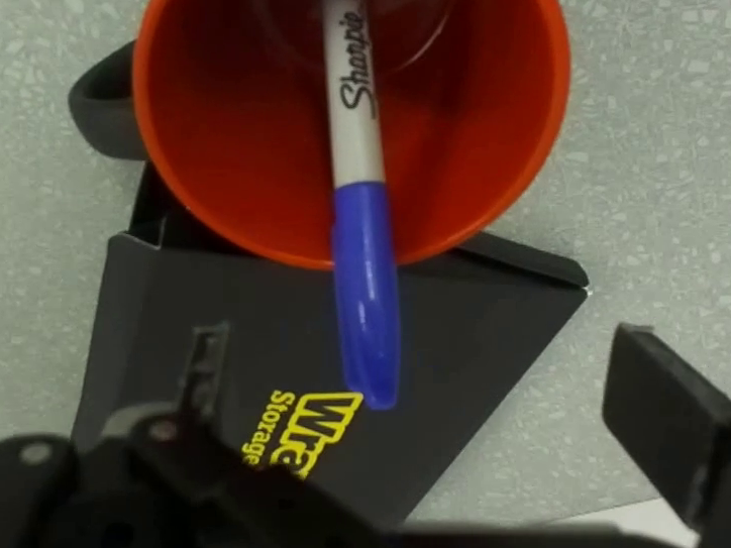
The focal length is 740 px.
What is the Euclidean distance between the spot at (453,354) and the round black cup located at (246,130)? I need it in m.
0.133 metres

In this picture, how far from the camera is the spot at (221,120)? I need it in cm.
18.4 centimetres

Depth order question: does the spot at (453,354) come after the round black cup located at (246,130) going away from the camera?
Yes

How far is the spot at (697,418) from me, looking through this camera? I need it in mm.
134 millimetres

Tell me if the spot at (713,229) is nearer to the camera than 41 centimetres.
Yes

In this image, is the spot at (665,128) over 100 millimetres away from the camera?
Yes

